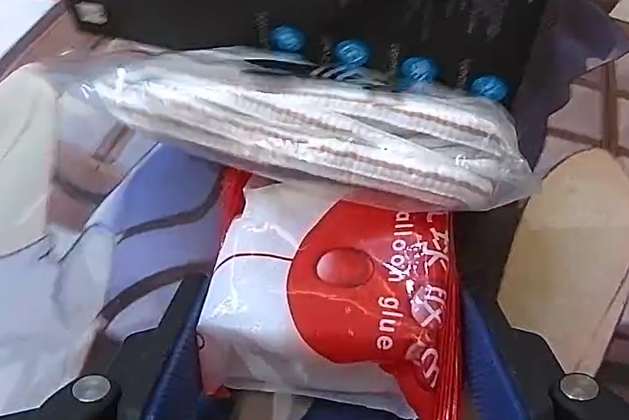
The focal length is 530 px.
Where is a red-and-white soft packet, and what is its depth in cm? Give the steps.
Pixel: (330, 297)
Endpoints: (211, 279), (459, 323)
Span in pixels = sqrt((459 - 211)^2 + (323 - 279)^2) = 252 px
Real span: about 5.2 cm
Depth = focal length * real span / span in pixels = 530 * 5.2 / 252 = 10.9 cm
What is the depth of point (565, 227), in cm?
14.2
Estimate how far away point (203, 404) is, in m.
0.113
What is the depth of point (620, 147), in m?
0.160
